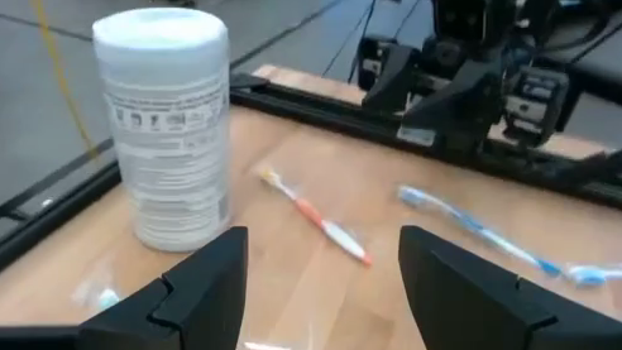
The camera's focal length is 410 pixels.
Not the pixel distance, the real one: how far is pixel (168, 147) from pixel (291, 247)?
The distance is about 0.169 meters.
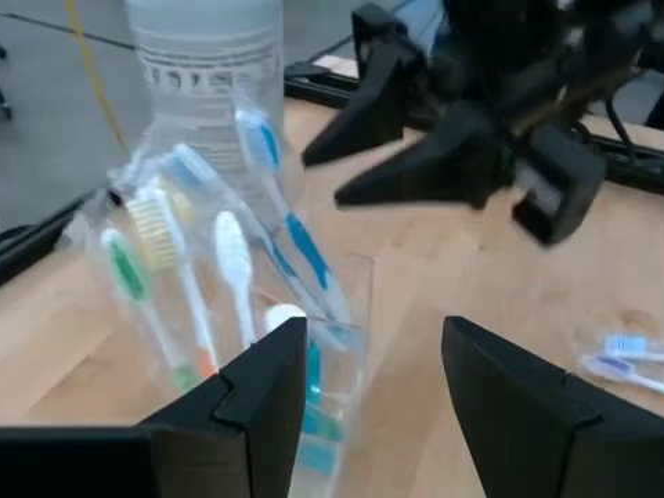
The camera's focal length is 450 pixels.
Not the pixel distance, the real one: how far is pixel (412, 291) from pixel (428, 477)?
The distance is about 0.150 meters.
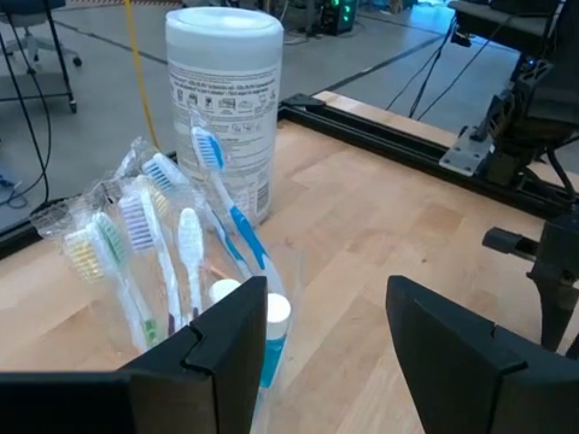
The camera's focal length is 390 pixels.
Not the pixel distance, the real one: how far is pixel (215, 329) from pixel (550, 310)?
The distance is about 0.351 meters.
